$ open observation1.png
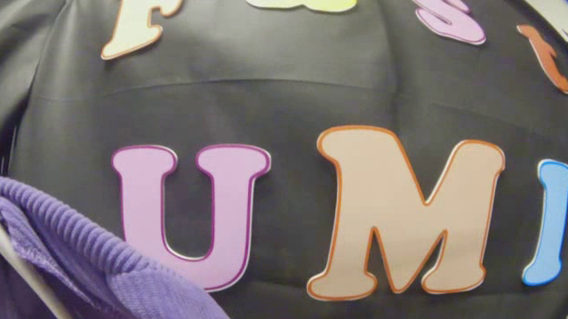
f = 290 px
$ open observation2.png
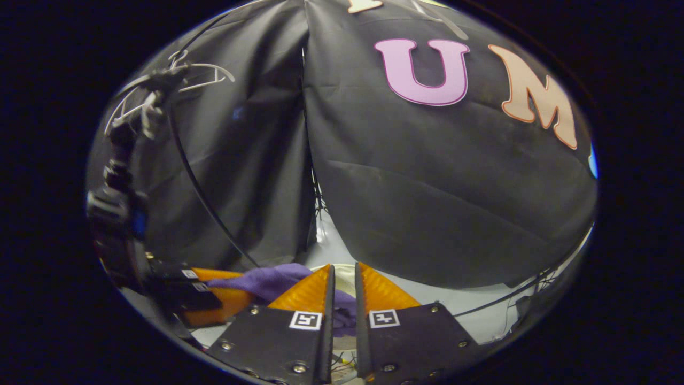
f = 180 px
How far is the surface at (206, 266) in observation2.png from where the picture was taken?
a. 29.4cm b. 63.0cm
b.
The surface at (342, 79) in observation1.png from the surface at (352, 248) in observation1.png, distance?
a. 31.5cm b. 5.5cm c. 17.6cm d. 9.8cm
a.
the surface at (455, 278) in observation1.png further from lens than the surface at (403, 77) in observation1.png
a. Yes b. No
b.
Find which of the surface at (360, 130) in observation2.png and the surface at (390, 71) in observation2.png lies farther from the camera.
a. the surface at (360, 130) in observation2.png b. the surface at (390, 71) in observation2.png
a.
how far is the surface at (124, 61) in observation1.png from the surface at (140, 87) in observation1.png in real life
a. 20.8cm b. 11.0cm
b.
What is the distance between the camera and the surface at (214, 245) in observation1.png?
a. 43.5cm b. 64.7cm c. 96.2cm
a.
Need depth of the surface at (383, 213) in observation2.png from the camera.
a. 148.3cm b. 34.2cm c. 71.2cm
c.
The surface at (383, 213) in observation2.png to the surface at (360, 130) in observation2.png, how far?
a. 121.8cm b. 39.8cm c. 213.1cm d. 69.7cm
b.
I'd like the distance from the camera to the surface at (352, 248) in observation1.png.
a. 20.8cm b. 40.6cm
b.
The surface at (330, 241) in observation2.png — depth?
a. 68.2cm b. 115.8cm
b.
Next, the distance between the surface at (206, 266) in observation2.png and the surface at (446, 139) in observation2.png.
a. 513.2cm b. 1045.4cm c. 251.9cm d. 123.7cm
d.
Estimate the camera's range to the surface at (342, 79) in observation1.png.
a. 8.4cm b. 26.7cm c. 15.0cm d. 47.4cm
d.
